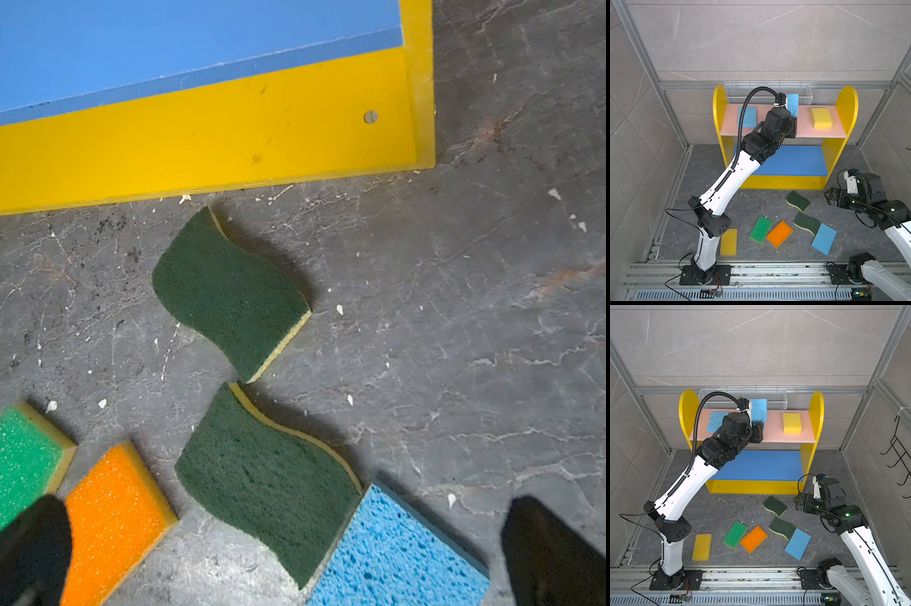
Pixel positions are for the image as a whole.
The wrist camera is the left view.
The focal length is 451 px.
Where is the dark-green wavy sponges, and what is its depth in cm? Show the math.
Location: (229, 295)
Endpoints: (172, 242), (281, 343)
Size in pixels = √((281 − 172)² + (343 − 242)²) = 149 px
True size ≈ 11.0 cm
Depth = focal length × true size ÷ size in pixels = 451 × 11.0 ÷ 149 = 33.3 cm
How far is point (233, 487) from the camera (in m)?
0.29
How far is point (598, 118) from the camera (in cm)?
28.3
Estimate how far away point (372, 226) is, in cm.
31.8
